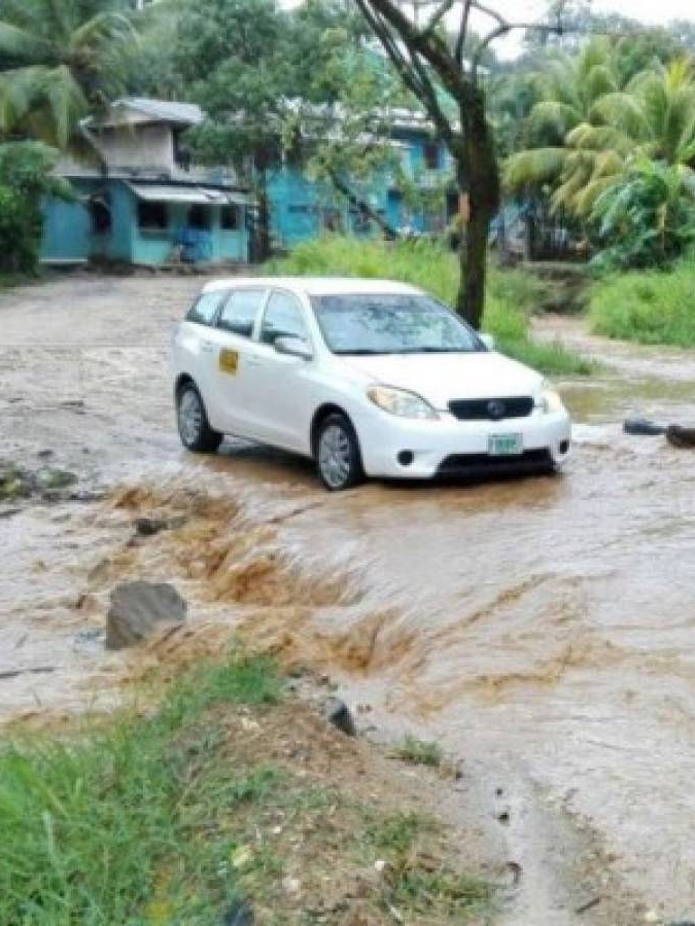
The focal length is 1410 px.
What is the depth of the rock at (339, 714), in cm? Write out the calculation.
Edge pixels: (335, 697), (347, 735)
Actual size: about 15.6 cm
Size in pixels = sqrt((347 - 335)^2 + (735 - 697)^2) = 40 px
Distance from the camera = focal length * actual size / size in pixels = 1410 * 15.6 / 40 = 549.9 cm
